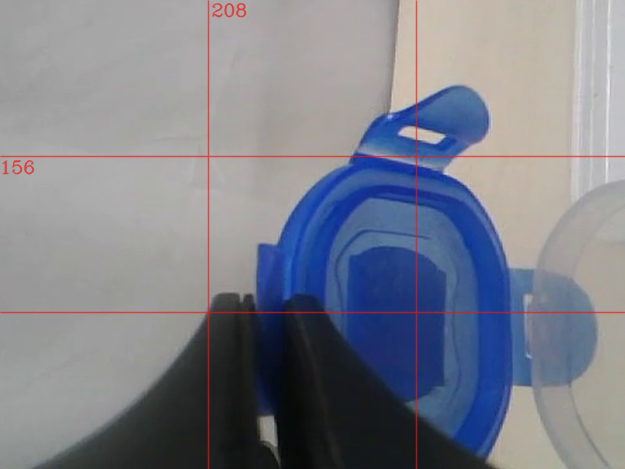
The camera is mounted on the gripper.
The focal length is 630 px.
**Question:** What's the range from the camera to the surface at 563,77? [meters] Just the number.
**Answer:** 0.416

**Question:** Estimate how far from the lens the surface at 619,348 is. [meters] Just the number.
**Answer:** 0.357

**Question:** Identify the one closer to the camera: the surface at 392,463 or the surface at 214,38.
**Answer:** surface at 392,463

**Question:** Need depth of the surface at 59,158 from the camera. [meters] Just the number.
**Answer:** 0.519

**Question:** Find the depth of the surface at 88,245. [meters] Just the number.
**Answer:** 0.525

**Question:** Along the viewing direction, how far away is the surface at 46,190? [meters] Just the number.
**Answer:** 0.514

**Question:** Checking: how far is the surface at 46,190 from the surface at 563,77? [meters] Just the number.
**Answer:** 0.402

